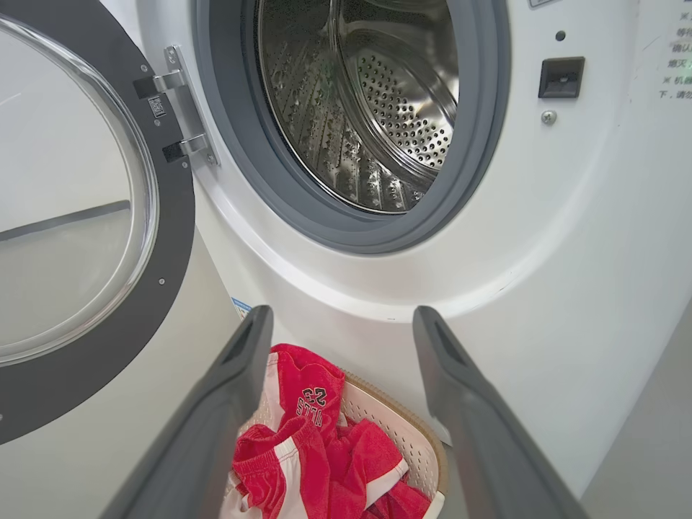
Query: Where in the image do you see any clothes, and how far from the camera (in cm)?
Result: x=303, y=446, 37.0 centimetres
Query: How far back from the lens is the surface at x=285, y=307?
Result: Around 54.9 centimetres
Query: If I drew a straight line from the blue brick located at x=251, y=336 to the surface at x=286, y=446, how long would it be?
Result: I'd need a view that shows the blue brick, and this one doesn't.
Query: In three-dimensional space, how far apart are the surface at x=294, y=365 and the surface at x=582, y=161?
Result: Around 39.9 centimetres
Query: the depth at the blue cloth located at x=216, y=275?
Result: The camera can't see the blue cloth from here.
